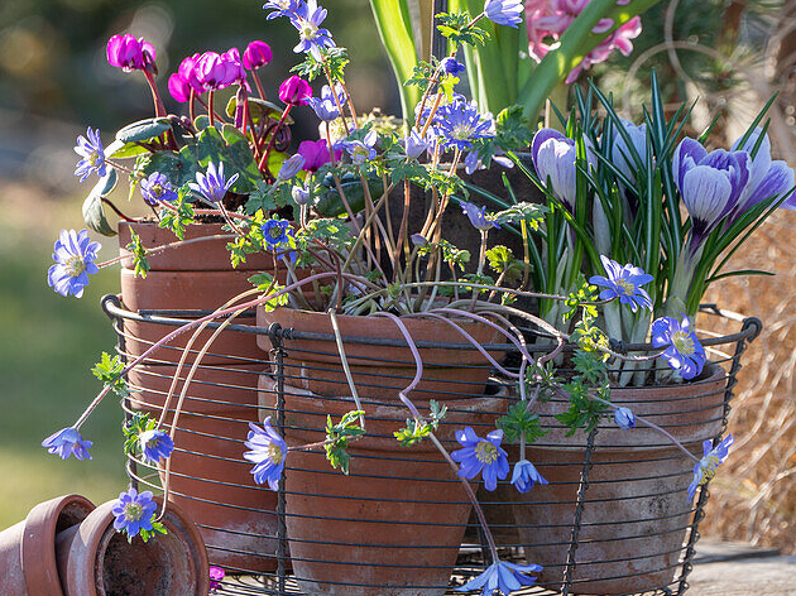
distance from camera to the tipped over terracotta pot at (23, 577)? (in cm) Return JSON.
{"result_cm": 105.0}

